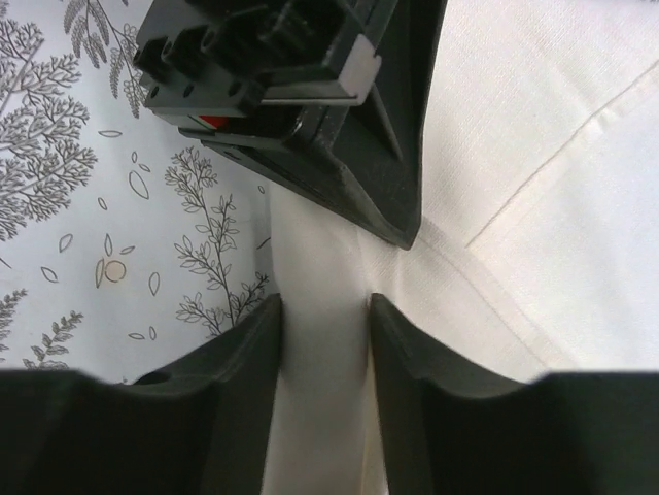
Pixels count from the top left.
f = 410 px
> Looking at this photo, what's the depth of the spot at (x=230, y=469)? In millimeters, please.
Around 72 mm.
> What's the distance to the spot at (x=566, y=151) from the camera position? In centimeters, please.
17.9 cm or so.
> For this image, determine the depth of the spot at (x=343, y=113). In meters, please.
Maybe 0.085 m.
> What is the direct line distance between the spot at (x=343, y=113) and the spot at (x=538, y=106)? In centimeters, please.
Around 13.2 cm, point to point.
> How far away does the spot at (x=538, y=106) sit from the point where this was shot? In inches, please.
Maybe 6.9 in.
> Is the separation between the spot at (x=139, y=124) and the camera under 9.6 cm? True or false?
false
